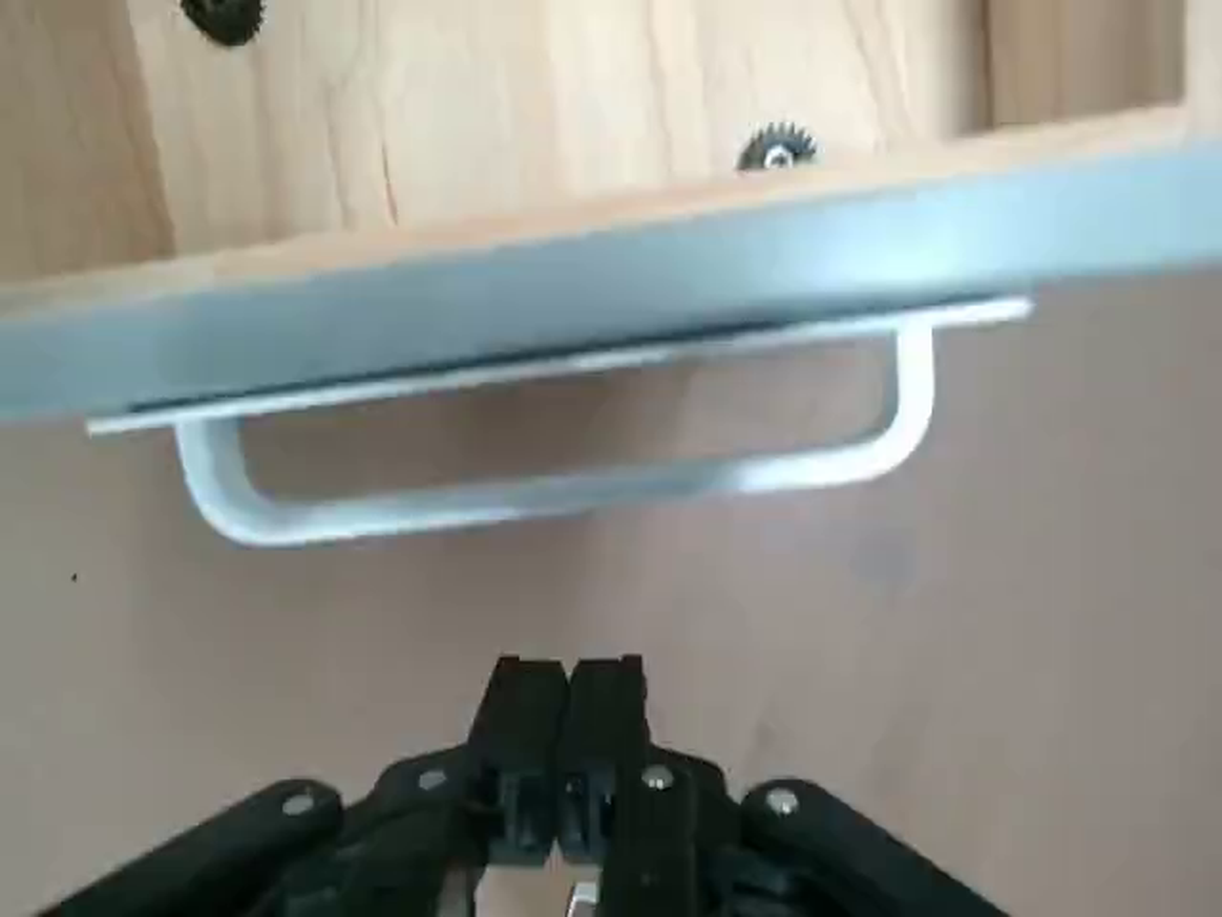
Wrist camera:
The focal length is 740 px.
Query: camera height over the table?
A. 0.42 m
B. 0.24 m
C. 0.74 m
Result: A
